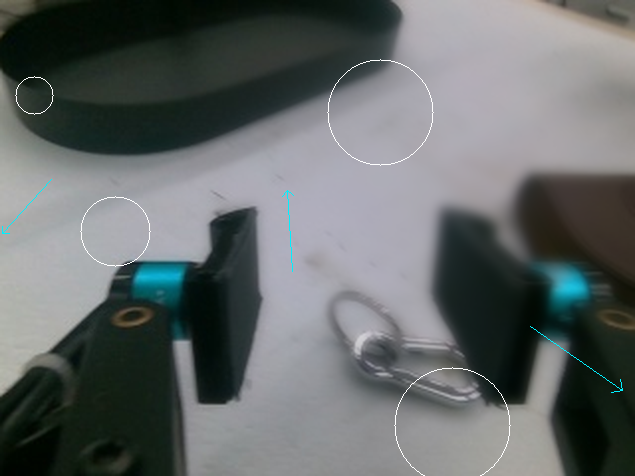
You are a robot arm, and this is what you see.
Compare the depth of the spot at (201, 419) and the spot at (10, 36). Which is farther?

the spot at (10, 36)

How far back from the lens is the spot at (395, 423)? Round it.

14 cm

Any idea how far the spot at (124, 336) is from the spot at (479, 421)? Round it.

13 cm

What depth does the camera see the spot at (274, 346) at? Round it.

16 cm

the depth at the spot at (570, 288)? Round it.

8 cm

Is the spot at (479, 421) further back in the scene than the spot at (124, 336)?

yes

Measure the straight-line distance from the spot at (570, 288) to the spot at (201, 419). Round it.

11 cm

